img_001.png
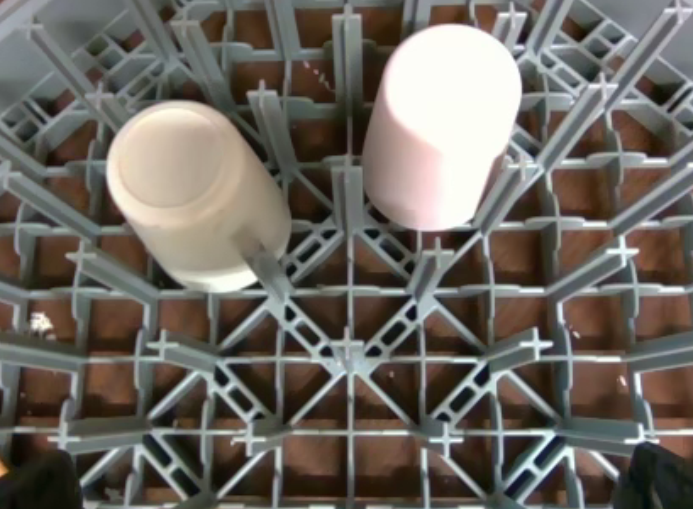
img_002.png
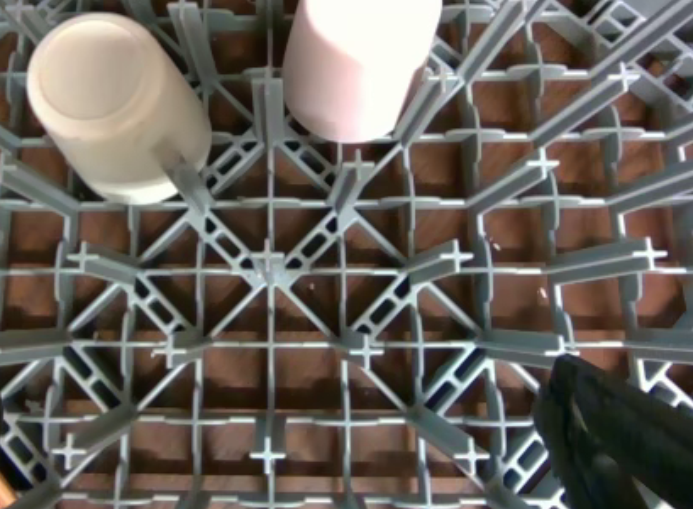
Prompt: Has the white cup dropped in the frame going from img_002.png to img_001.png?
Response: yes

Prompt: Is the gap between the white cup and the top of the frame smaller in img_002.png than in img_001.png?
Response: yes

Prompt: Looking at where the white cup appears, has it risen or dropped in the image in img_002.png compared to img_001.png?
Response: risen

